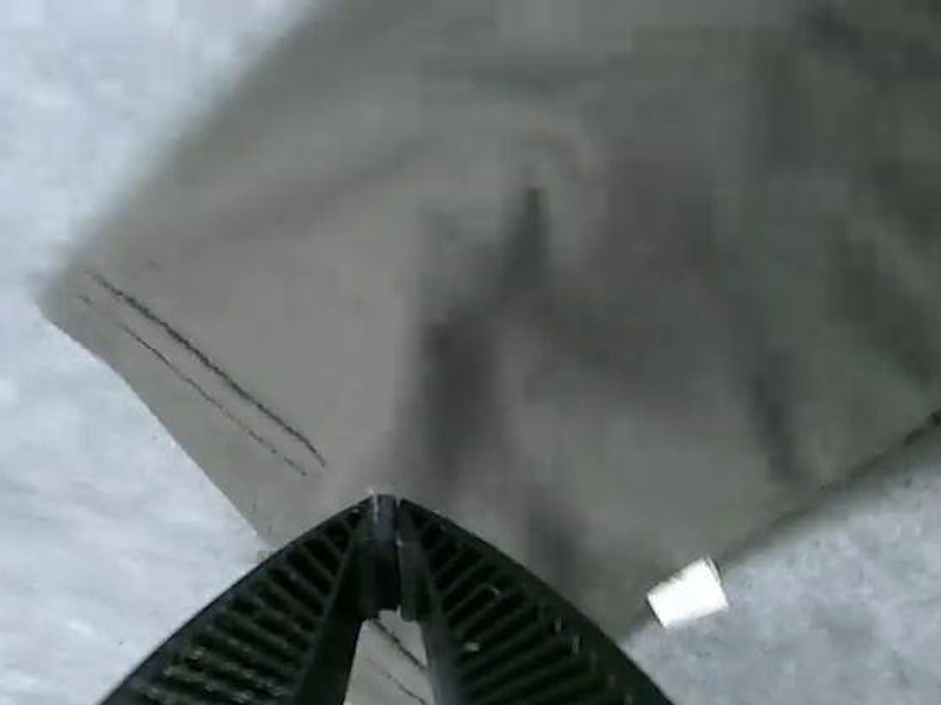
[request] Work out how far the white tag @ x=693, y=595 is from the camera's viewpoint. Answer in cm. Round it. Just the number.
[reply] 16
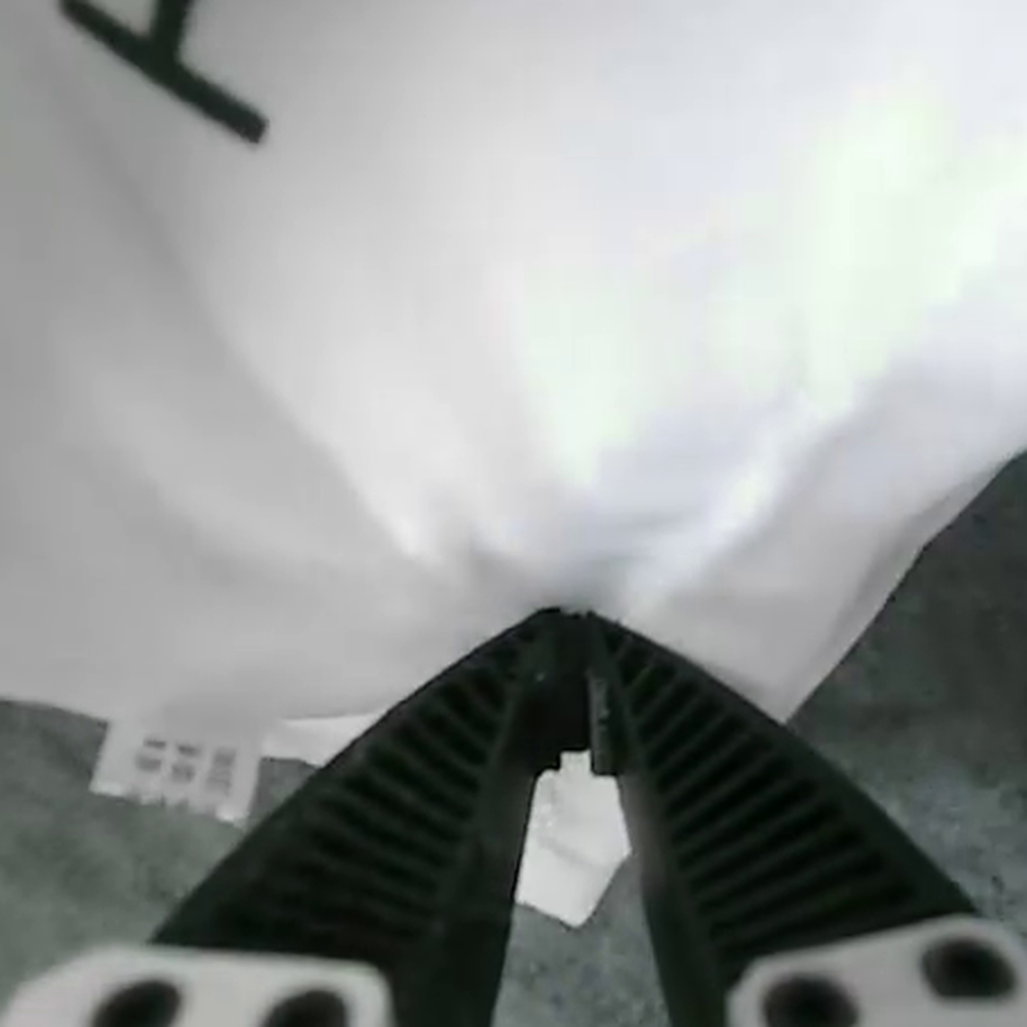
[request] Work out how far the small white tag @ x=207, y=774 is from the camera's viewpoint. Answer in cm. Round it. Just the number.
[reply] 14
